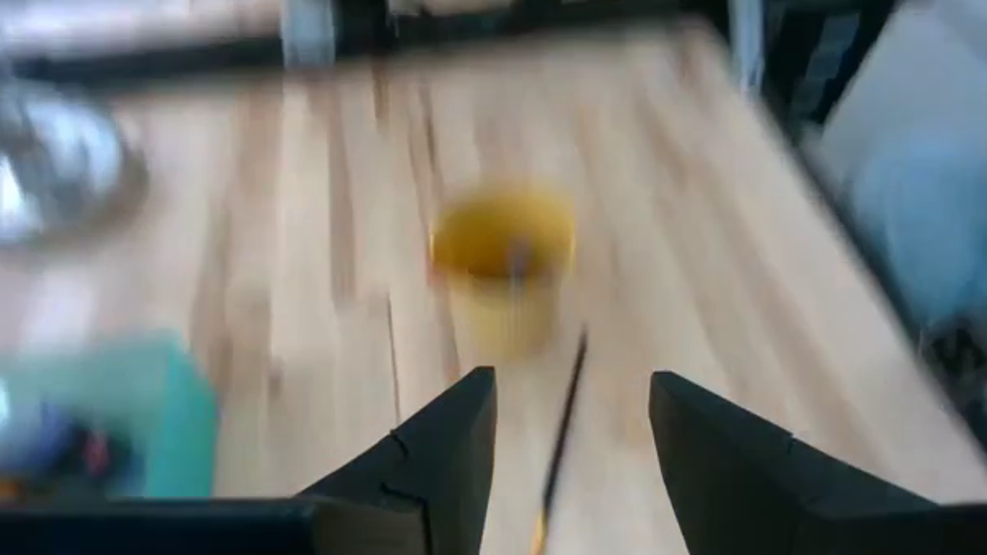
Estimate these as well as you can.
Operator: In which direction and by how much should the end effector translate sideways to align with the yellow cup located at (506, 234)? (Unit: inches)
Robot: Left 0.9in.
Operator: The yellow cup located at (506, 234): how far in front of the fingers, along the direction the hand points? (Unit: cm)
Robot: 23.1cm.
